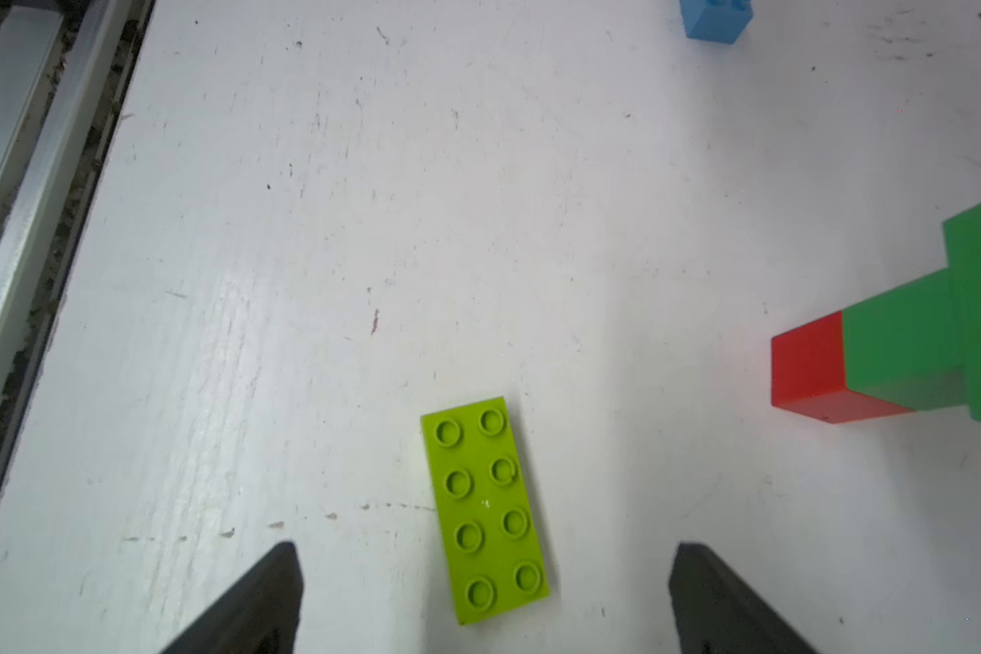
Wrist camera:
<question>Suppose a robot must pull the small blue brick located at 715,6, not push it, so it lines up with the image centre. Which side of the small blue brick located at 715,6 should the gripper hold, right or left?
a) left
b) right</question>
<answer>a</answer>
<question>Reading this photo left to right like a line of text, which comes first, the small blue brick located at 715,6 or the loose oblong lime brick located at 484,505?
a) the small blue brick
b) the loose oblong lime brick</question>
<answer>b</answer>
